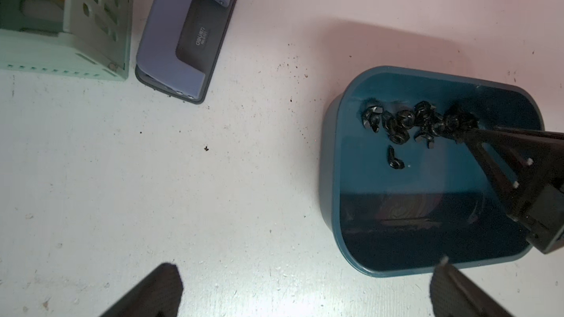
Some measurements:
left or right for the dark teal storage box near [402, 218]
right
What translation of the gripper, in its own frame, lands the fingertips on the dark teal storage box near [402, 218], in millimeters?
right by 111 mm / down by 131 mm / forward by 163 mm
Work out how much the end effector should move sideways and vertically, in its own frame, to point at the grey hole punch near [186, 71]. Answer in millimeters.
left by 90 mm / up by 33 mm
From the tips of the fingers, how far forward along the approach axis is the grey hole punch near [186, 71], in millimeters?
around 138 mm
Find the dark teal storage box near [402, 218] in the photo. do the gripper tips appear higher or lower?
lower
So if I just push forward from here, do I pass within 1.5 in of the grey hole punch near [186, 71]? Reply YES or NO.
NO
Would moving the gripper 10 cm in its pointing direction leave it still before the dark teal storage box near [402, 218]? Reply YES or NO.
YES
